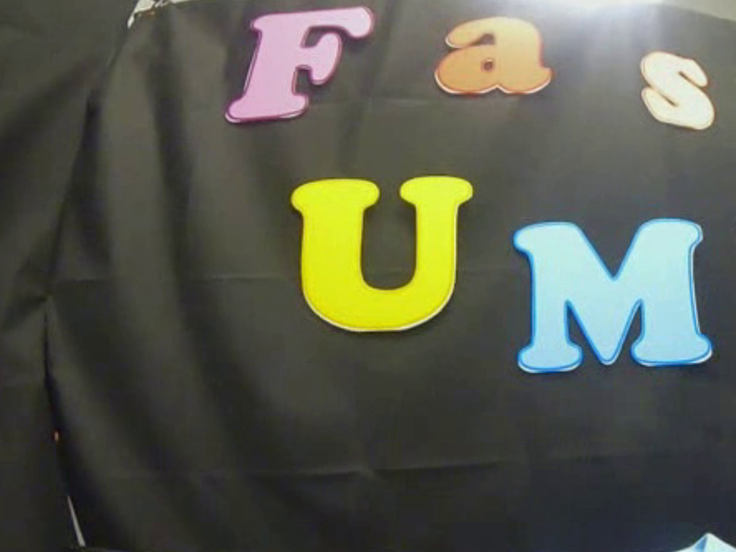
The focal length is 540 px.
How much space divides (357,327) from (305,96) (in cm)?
54.0

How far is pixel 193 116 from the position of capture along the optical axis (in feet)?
3.362

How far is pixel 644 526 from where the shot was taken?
781 millimetres

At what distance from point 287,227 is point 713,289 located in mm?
808

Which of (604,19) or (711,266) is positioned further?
(604,19)

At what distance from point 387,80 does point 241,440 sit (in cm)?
81.8

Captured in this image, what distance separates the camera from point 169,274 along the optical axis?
950 millimetres

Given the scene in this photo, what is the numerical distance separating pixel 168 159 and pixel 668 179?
97.7cm

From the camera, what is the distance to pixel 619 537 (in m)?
0.785

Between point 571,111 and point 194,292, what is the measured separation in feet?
2.641

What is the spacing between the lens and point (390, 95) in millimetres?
1061

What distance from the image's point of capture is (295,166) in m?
1.028

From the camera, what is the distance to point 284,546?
86.1cm

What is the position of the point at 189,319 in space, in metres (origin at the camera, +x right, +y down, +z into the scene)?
(-0.328, 0.070, 0.942)

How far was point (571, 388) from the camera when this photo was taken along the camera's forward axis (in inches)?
34.12

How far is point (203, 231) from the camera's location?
0.977m

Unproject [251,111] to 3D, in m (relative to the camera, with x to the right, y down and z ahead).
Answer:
(-0.265, -0.376, 1.043)

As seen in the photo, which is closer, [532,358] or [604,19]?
[532,358]

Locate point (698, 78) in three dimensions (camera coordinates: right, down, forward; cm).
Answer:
(66.9, -55.3, 99.1)

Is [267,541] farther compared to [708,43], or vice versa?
[708,43]

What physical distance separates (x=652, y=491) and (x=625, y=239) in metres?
0.544
